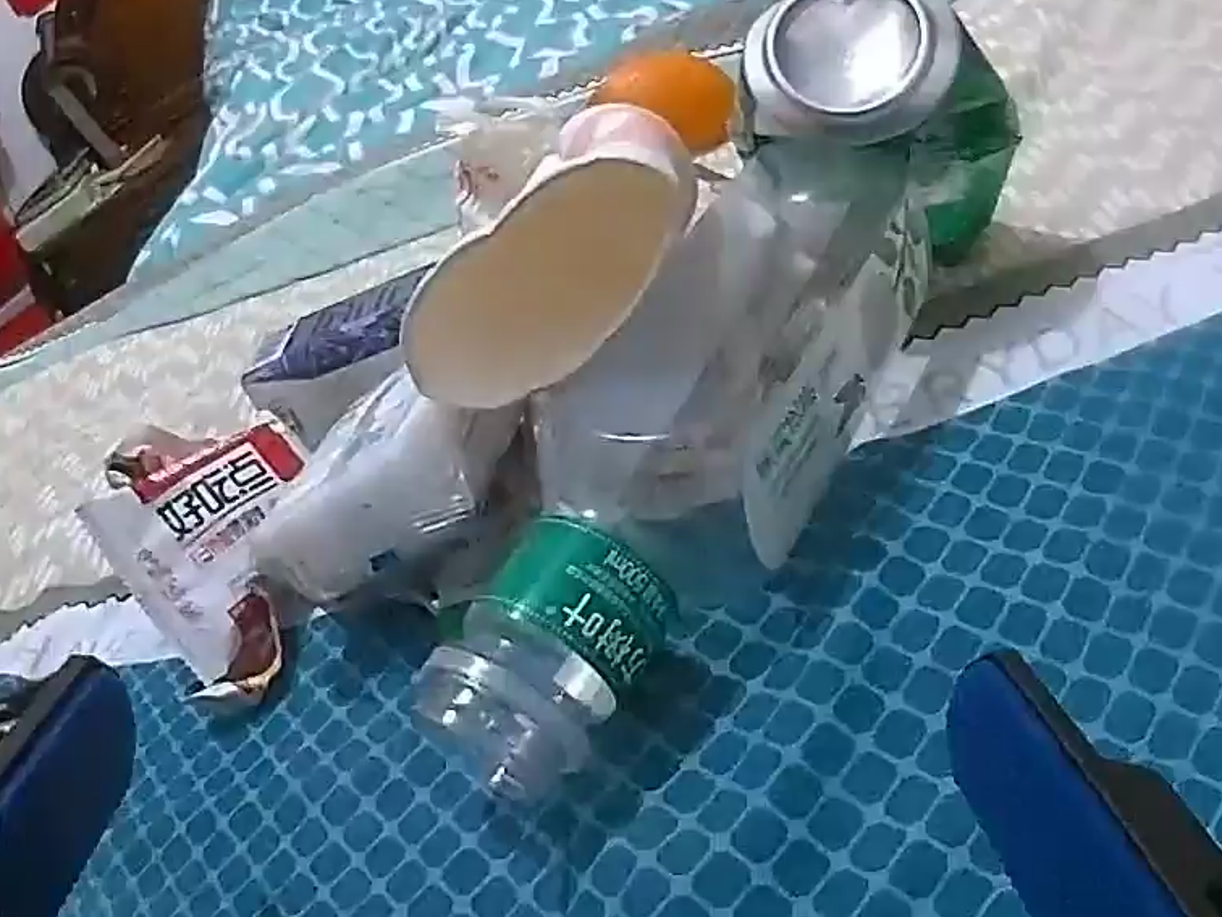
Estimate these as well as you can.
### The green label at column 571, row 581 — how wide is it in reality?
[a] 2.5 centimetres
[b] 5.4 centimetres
[a] 2.5 centimetres

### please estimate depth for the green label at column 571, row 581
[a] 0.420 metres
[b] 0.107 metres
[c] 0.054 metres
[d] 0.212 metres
[d] 0.212 metres

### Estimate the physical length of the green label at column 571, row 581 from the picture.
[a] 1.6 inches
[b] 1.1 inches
[a] 1.6 inches

